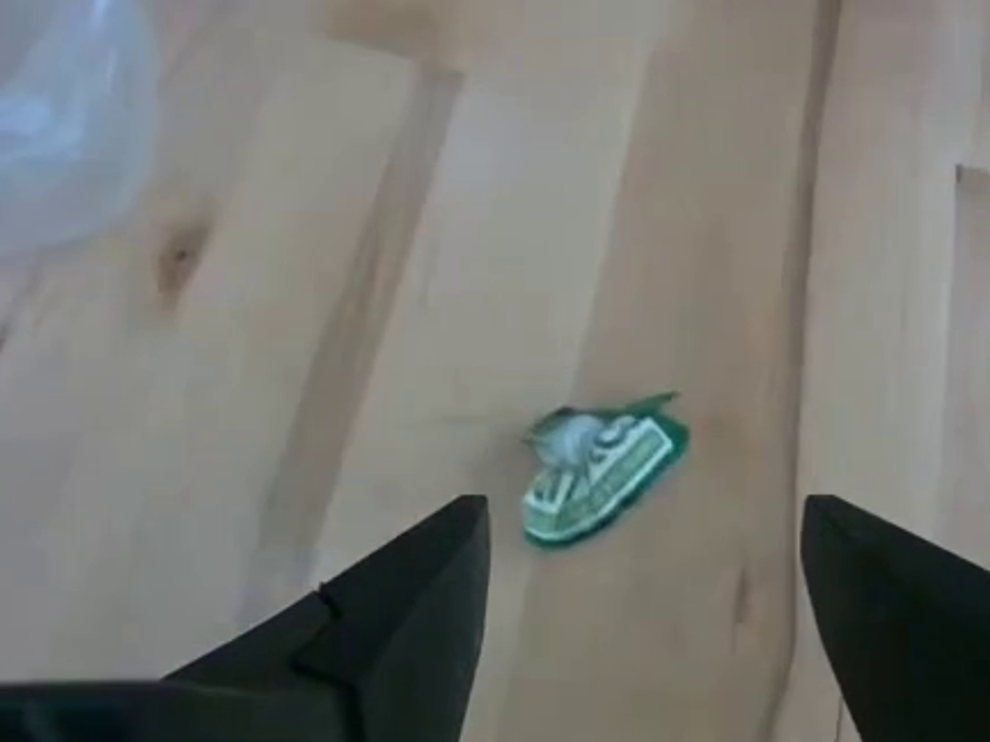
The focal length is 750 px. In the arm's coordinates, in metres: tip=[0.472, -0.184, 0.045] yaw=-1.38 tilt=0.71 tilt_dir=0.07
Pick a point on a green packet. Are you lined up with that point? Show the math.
Green packet: pixel (610, 450)
Going straight down, the gripper lands at: (618, 577)
Error right in the image ≈ -0.003 m
Error up in the image ≈ 0.024 m
Image right, in the arm's axes = (cos(yaw), sin(yaw)) = (cos(-1.38), sin(-1.38)) = (0.190, -0.982)
Image up, in the arm's axes = (-sin(yaw), cos(yaw)) = (0.982, 0.190)
Move = error right · image right + error up · image up = -0.003 · (0.190, -0.982) + 0.024 · (0.982, 0.190) = (0.023, 0.008) m
New position = tip + move = (0.472, -0.184) + (0.023, 0.008) = (0.495, -0.176) m
Length of the move = √(0.023² + 0.008²) = 0.024 m
Lined up (within 0.02 m)? 0.024 ≥ 0.02, so no
